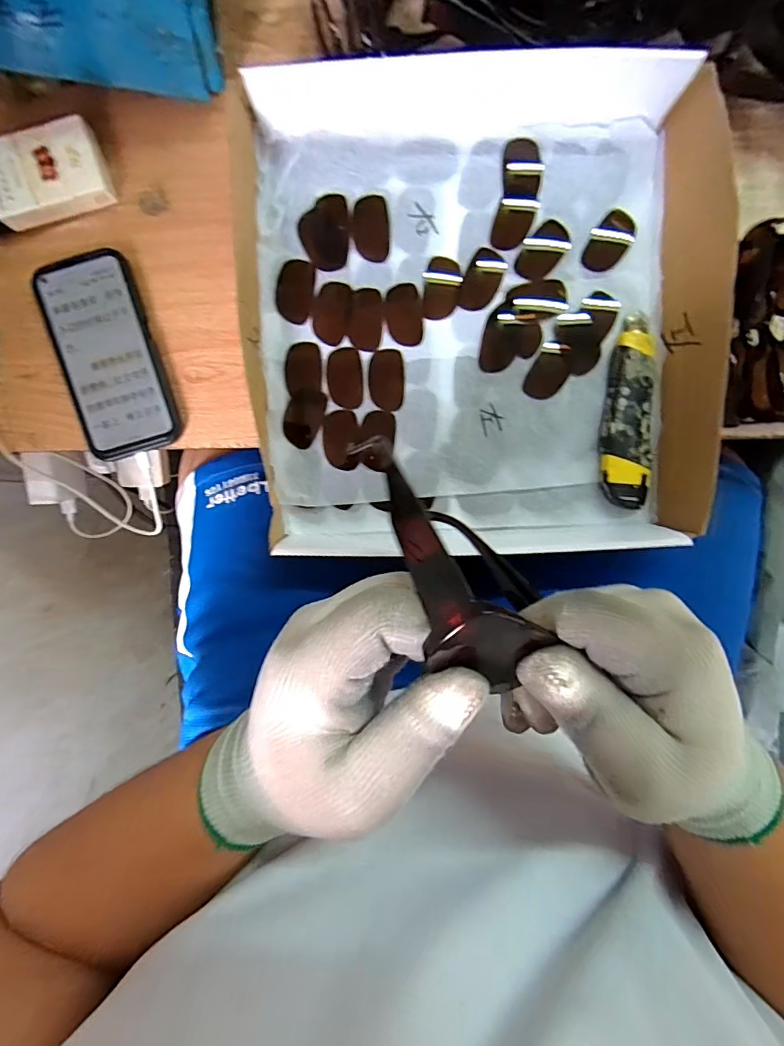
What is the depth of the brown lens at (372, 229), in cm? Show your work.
Opposite edges: (371, 194), (371, 262)
True size ≈ 5.5 cm
Size in pixels = 262 - 194 = 68 px
Focal length ≈ 470 px
Depth = focal length · true size / size in pixels = 470 · 5.5 / 68 = 38.0 cm
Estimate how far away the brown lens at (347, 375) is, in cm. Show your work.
Opposite edges: (342, 348), (346, 409)
True size ≈ 5.2 cm
Size in pixels = √((346 - 342)² + (409 - 348)²) = 61 px
Depth = focal length · true size / size in pixels = 470 · 5.2 / 61 = 40.1 cm
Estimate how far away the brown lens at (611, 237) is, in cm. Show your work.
Opposite edges: (629, 216), (585, 269)
True size ≈ 5.7 cm
Size in pixels = √((629 - 585)² + (269 - 216)²) = 69 px
Depth = focal length · true size / size in pixels = 470 · 5.7 / 69 = 38.8 cm
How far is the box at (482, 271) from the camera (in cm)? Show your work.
Opposite edges: (236, 287), (734, 287)
True size ≈ 40.0 cm
Size in pixels = 734 - 236 = 498 px
Depth = focal length · true size / size in pixels = 470 · 40.0 / 498 = 37.8 cm
